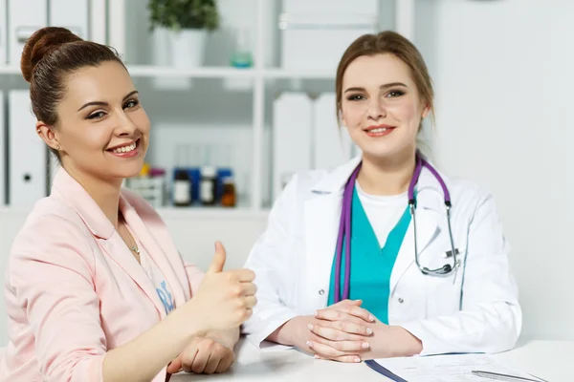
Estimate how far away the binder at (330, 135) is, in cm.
267.8
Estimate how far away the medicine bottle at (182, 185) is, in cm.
278.5
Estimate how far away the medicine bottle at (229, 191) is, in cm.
283.8
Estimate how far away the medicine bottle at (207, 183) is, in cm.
281.2
